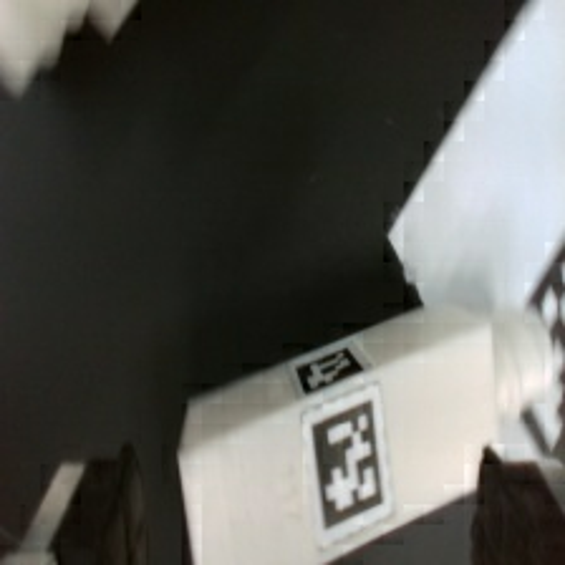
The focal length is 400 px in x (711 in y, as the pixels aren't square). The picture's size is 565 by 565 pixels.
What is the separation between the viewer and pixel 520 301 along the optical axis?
158mm

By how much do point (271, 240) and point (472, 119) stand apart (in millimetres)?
81

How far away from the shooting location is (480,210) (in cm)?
15.4

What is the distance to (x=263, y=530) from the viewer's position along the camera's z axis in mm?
119

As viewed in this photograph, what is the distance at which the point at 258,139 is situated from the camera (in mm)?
142

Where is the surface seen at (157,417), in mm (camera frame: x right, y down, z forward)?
(-46, 28, 143)

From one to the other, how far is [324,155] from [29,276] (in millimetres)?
104

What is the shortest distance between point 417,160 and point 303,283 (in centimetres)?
5.0

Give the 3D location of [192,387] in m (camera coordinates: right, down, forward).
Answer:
(-0.034, 0.022, 0.144)

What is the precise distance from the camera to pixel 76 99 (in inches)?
5.24

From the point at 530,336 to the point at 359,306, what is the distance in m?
0.057

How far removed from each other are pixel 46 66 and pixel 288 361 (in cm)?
9.9

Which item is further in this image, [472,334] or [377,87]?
[377,87]

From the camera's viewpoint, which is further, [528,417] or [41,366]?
[528,417]

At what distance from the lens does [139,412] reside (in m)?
0.142

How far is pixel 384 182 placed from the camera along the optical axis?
0.487ft

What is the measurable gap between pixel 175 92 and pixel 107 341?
0.054 m

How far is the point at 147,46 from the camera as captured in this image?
0.443 ft

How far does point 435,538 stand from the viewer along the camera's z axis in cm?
16.0

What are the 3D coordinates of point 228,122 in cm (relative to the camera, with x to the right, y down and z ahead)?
(-2.0, -3.1, 14.0)
